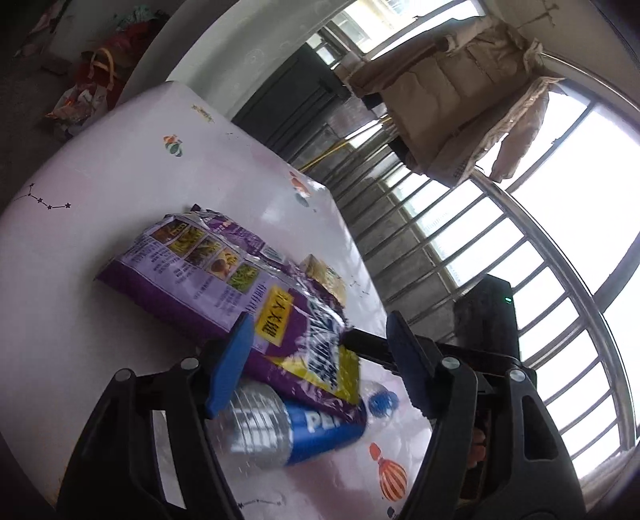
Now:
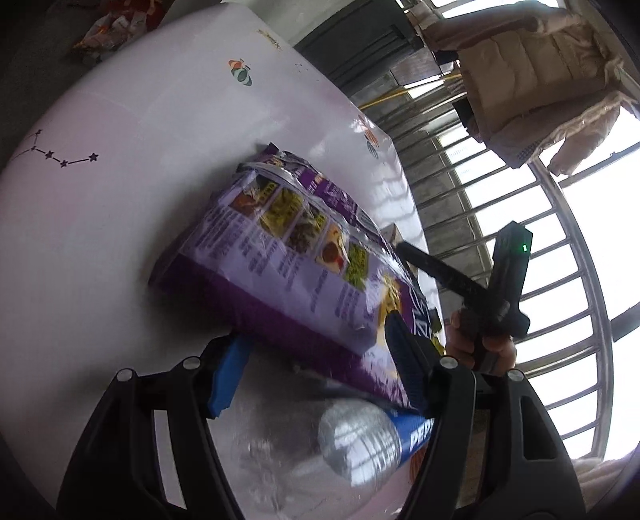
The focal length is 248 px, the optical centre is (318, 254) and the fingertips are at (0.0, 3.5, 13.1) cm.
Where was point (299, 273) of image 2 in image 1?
[190, 276]
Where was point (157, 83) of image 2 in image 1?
[108, 158]
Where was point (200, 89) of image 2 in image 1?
[140, 162]
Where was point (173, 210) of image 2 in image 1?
[118, 239]
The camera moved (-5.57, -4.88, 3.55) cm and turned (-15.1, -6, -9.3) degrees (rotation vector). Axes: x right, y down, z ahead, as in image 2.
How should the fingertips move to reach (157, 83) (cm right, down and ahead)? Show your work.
Match in image 1: (108, 158)
Lens distortion: too large to triangulate
Estimated depth ≈ 12.3 cm
Right of the camera ≈ -12.2 cm
Down from the camera ≈ -13.0 cm
From the fingertips = (right, down, depth) − fingertips = (-12.2, -13.0, 12.3) − (0.0, 3.5, 13.1) = (-12.2, -16.5, -0.8) cm
If I closed now, would that point be between the fingertips? no
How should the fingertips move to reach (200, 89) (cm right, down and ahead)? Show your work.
Match in image 1: (140, 162)
Lens distortion: large, but it has little effect on this depth
With the camera's turn undone = (140, 162) rotated by (15.1, 6, 9.3) degrees = (176, 58)
Shift in y = 58 − 89 = -31 px
Pixels from centre = 58 − 254 = -196 px
Depth = (focal length × move down − pixels from centre × move ahead) / shift = (248 × (-4.88) − (-196) × 3.55) / (-31) = (-1210.24 − (-695.8)) / (-31) = -514.44 / (-31) = 16.6 cm
Right of the camera ≈ -10.5 cm
Down from the camera ≈ -14.8 cm
From the fingertips = (right, down, depth) − fingertips = (-10.5, -14.8, 16.6) − (0.0, 3.5, 13.1) = (-10.5, -18.3, 3.5) cm
If I closed now, would that point be between the fingertips? no
